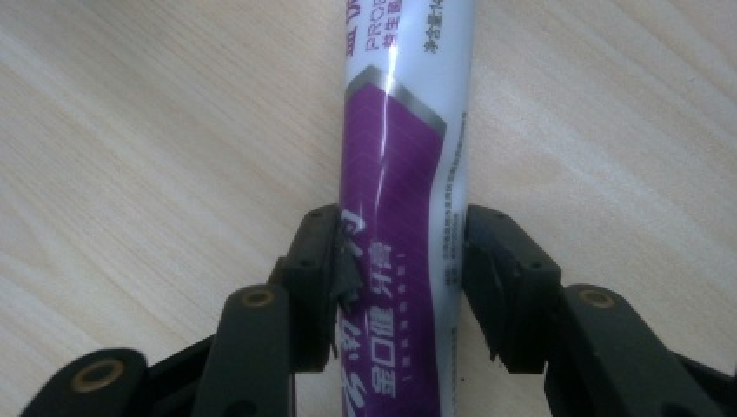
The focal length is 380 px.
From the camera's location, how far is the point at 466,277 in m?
0.089

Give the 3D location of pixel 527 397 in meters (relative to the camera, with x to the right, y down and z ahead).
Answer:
(0.052, 0.062, 0.123)

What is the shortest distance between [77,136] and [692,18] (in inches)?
7.95

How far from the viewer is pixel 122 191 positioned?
0.133 meters

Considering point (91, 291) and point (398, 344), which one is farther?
point (91, 291)

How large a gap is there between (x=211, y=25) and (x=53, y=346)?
0.131 meters

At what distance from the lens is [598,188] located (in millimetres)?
116

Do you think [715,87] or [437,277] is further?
[715,87]

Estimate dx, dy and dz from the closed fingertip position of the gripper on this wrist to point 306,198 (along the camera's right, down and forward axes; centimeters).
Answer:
(-2.9, -1.0, 1.4)

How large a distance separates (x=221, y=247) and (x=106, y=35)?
0.273 ft

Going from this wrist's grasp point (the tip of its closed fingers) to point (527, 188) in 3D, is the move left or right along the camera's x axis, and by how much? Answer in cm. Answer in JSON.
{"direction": "right", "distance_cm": 4.1}

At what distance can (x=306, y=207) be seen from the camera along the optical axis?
0.127 m

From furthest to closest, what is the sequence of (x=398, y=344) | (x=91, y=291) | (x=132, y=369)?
(x=91, y=291), (x=398, y=344), (x=132, y=369)

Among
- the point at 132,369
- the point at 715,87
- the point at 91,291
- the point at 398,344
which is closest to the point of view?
the point at 132,369

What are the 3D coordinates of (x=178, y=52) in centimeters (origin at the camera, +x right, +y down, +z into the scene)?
(-6.4, -5.3, 12.7)

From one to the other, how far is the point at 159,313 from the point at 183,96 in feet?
0.254

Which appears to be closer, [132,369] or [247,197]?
[132,369]

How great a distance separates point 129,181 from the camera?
0.132 m

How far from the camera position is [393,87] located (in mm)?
79

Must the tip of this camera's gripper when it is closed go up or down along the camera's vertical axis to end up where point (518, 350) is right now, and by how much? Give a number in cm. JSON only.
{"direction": "down", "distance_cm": 2.1}

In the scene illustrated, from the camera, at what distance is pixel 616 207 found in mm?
116

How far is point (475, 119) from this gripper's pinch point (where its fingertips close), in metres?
0.043

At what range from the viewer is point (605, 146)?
0.115 m

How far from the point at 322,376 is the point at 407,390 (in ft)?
0.169

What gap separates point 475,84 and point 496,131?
16 mm

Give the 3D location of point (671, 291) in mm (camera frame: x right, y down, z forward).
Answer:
(94, 26, 116)

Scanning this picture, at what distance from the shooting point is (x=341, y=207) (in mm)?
88
